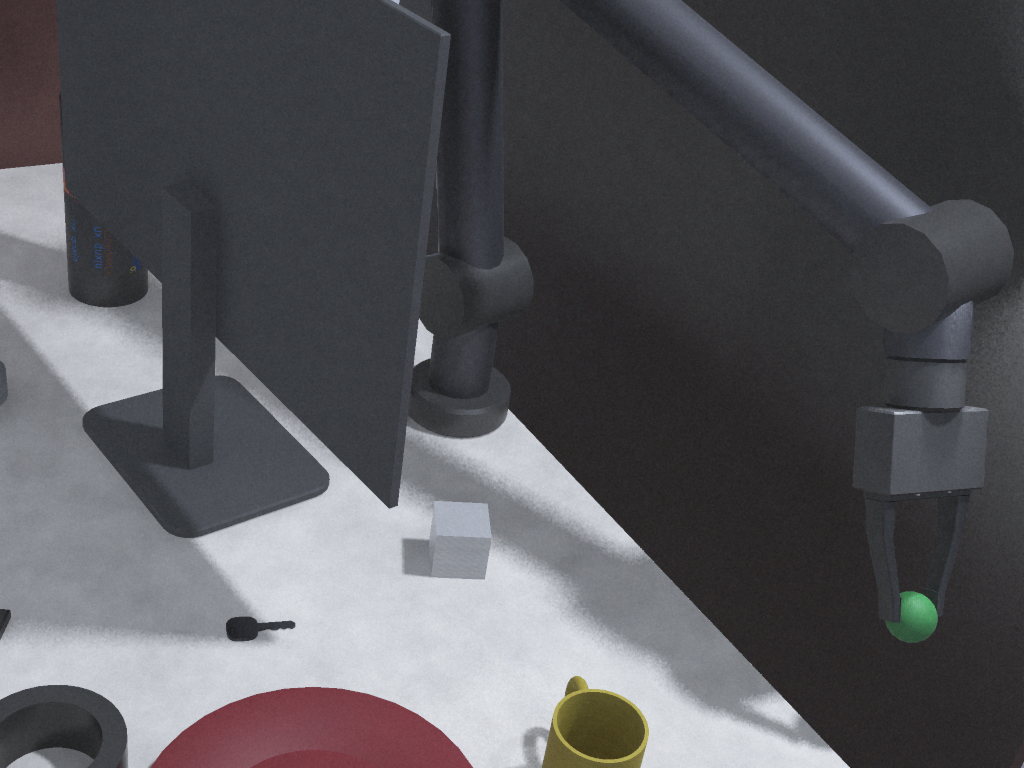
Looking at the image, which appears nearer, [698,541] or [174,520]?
[174,520]

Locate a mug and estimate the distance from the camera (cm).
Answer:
[595,730], 103.0 cm

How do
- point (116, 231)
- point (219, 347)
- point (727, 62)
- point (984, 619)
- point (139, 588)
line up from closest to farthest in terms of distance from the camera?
point (727, 62) < point (139, 588) < point (984, 619) < point (116, 231) < point (219, 347)

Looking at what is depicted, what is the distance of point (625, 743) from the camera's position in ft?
3.34

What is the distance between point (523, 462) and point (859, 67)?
500mm

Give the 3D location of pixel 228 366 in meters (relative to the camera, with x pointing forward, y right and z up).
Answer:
(1.450, -0.305, 0.019)

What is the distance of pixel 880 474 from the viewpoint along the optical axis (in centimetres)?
101.5

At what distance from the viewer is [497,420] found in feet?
4.61

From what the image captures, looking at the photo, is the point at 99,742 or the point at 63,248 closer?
the point at 99,742

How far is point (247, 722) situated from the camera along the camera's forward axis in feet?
3.37

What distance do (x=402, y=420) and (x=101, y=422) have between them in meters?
0.45

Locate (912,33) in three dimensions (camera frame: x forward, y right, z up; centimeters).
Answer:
(117.7, 34.9, 30.6)

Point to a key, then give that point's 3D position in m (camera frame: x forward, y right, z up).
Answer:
(251, 628), at (1.122, -0.217, -0.203)

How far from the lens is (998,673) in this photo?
122.8 centimetres

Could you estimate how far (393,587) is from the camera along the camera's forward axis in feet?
3.91

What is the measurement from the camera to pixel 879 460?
1.02 meters

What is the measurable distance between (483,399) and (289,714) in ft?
1.49

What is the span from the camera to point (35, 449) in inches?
50.67

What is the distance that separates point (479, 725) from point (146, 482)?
1.326 feet
